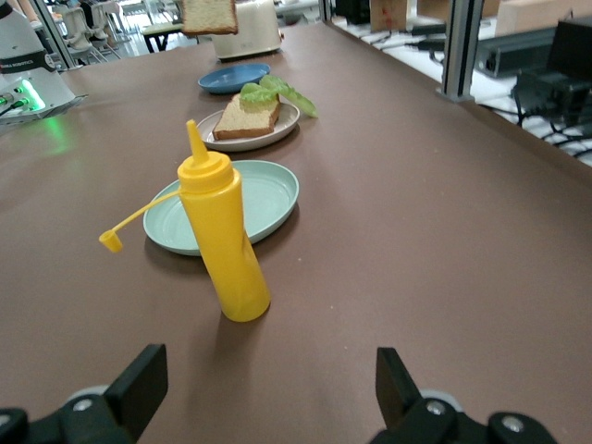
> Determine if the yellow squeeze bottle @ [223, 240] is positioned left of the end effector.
Yes.
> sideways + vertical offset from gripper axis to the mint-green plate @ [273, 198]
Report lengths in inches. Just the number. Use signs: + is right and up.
(-0.7, 2.2)
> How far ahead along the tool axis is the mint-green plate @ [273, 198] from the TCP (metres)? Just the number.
0.315
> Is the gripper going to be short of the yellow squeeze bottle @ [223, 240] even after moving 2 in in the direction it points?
Yes.
